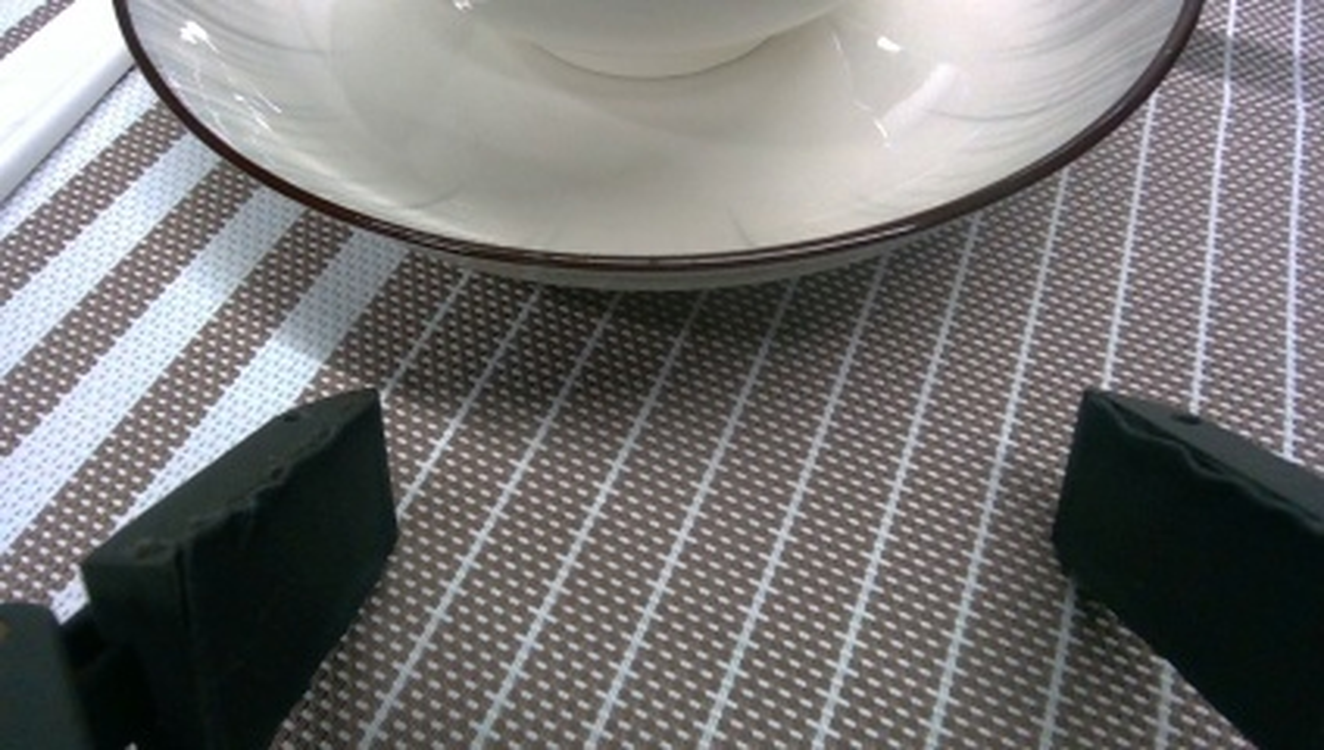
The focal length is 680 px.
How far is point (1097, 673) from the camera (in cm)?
8.6
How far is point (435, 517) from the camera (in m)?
0.10
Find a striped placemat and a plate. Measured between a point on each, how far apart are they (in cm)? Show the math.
Striped placemat: at (729, 476), depth ~ 9.9 cm
Plate: at (750, 170), depth ~ 11.6 cm
Gap in the image plane ~ 5.0 cm
Depth gap = 11.6 - 9.9 = 1.7 cm
Straight-line distance = sqrt(gap in the image plane**2 + depth gap**2) = sqrt(5.0**2 + 1.7**2) = 5.3 cm
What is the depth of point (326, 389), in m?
0.10
